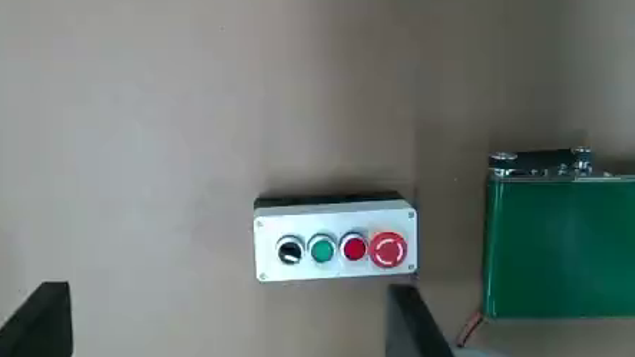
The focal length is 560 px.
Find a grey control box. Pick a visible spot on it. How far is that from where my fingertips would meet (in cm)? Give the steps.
Where the fingertips would meet: pixel (232, 294), depth ≈ 15.6 cm
Grey control box: pixel (334, 235), depth ≈ 57.7 cm
Ahead = object depth − fingertip depth = 57.7 − 15.6 = 42.1 cm
Right of the fingertips ≈ 8.4 cm
Down from the fingertips ≈ 7.6 cm
Straight-line distance = √(ahead² + right² + down²) = √(42.1² + 8.4² + 7.6²) = 43.6 cm
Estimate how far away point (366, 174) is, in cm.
63.9
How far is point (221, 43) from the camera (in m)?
0.617
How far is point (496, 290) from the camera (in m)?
0.595
